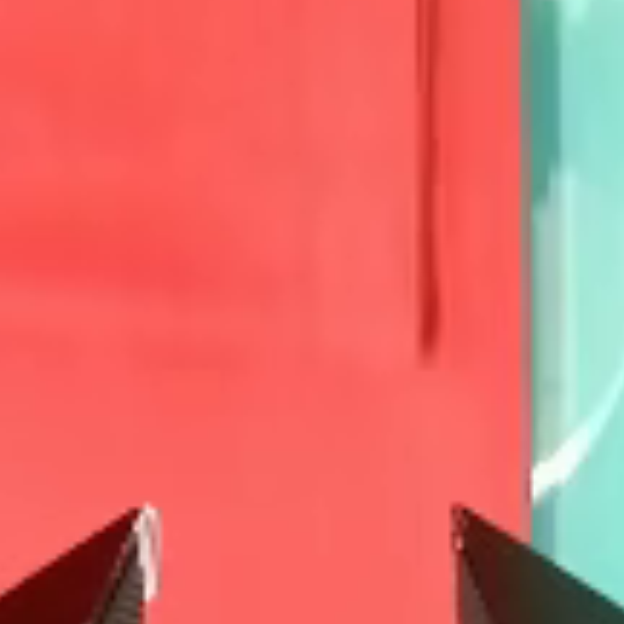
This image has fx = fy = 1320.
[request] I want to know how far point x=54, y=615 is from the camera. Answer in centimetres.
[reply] 12.8 centimetres.
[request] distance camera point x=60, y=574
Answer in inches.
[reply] 5.5 inches.
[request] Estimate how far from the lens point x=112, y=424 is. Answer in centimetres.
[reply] 28.2 centimetres.
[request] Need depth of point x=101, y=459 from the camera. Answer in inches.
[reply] 11.2 inches.
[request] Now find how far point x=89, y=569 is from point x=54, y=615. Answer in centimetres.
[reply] 1.4 centimetres.
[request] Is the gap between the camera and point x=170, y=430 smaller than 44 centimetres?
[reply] Yes.
